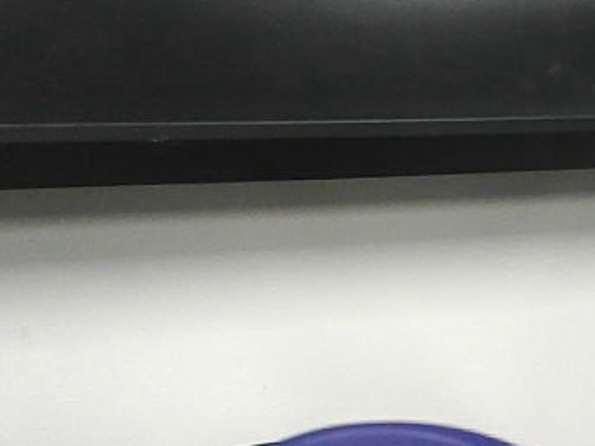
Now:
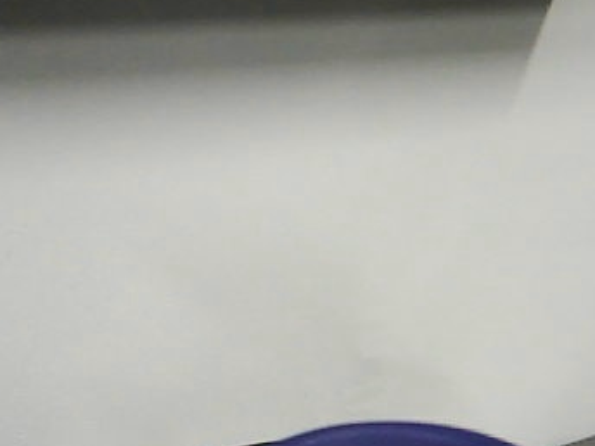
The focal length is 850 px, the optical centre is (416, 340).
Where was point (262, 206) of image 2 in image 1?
[464, 351]
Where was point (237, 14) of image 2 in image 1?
[464, 194]
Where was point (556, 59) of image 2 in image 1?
out of view
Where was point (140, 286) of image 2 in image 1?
[357, 415]
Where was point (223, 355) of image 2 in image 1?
out of view
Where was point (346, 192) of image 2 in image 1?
[537, 342]
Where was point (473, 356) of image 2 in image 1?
out of view
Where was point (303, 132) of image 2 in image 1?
[506, 289]
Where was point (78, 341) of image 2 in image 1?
out of view
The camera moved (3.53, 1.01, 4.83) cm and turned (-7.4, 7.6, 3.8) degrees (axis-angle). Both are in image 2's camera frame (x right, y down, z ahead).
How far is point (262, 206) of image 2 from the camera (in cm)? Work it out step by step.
Same point in image 1: (464, 351)
Lens distortion: small
Without the rotation = (464, 351) rotated by (7.4, -7.6, -3.8) degrees = (348, 241)
Parallax in x = 348 − 262 = 86 px
Pixels from centre = 348 − 416 = -68 px
Depth = (focal length × move right − pixels from centre × move ahead) / parallax = (850 × 3.53 − (-68) × 4.83) / 86 = (3000.5 − (-328.44)) / 86 = 3328.94 / 86 = 38.7 cm
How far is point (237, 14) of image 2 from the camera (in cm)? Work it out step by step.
Same point in image 1: (464, 194)
Lens distortion: small
Without the rotation = (464, 194) rotated by (7.4, -7.6, -3.8) degrees = (337, 78)
Parallax in x = 337 − 237 = 100 px
Pixels from centre = 337 − 416 = -79 px
Depth = (focal length × move right − pixels from centre × move ahead) / parallax = (850 × 3.53 − (-79) × 4.83) / 100 = (3000.5 − (-381.57)) / 100 = 3382.07 / 100 = 33.8 cm
